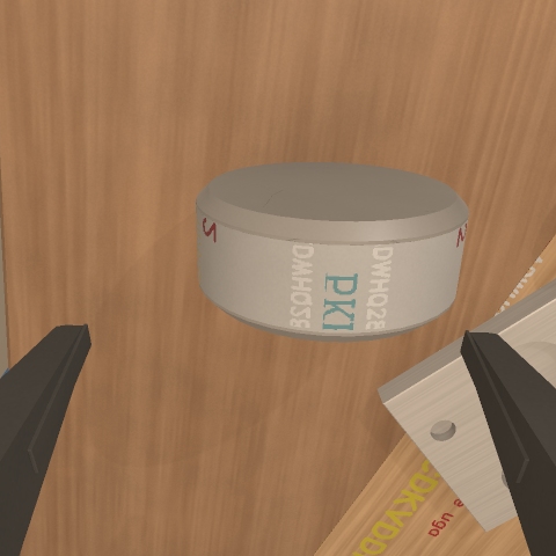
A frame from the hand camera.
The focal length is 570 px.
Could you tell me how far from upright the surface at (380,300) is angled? ~78°
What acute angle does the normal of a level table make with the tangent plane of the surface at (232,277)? ~45°
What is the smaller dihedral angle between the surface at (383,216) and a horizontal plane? ~89°
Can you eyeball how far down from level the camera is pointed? ~67°
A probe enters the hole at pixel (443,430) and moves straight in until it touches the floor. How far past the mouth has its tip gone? ~0.5 centimeters
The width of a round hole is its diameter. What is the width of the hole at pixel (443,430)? ~1.2 centimeters
